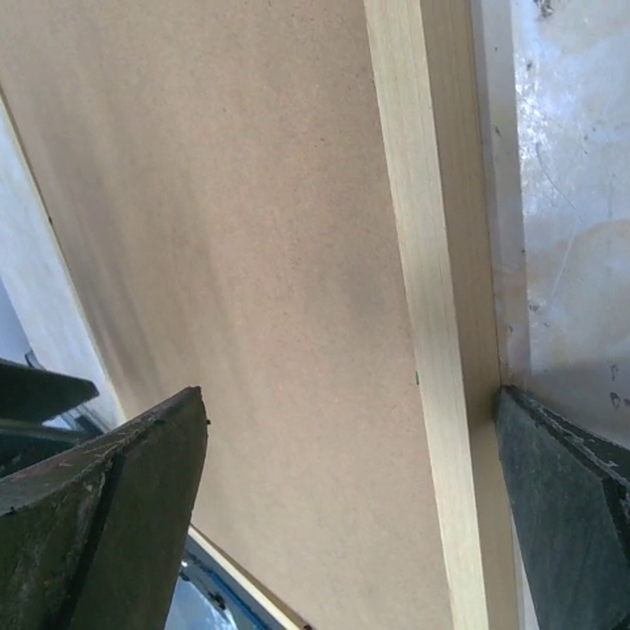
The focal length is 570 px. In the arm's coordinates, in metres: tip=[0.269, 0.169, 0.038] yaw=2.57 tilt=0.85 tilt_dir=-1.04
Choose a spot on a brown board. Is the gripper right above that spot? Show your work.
Brown board: at (194, 110)
Going straight down, the gripper lands at: (410, 362)
Error right in the picture ≈ -0.107 m
Error up in the picture ≈ 0.055 m
Picture right, in the arm's axes = (cos(yaw), sin(yaw)) = (cos(2.57), sin(2.57)) = (-0.841, 0.541)
Picture up, in the arm's axes = (-sin(yaw), cos(yaw)) = (-0.541, -0.841)
Move = error right × picture right + error up × picture up = -0.107 × (-0.841, 0.541) + 0.055 × (-0.541, -0.841) = (0.060, -0.104) m
Goal = tip + move = (0.269, 0.169) + (0.060, -0.104) = (0.329, 0.065) m
Length of the move = √(0.060² + (-0.104)²) = 0.120 m
Lined up (within 0.02 m)? 0.120 ≥ 0.02, so no
